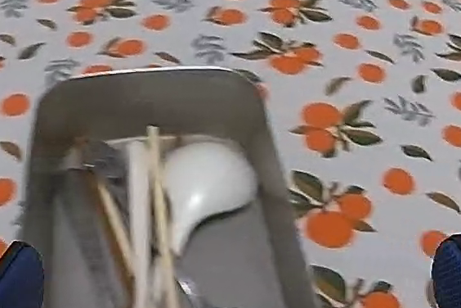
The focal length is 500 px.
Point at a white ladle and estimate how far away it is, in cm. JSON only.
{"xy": [206, 177], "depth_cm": 26.9}
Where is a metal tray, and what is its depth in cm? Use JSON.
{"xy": [247, 258], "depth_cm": 25.7}
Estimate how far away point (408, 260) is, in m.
0.263
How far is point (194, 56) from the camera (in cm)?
37.6
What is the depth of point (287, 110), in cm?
34.1
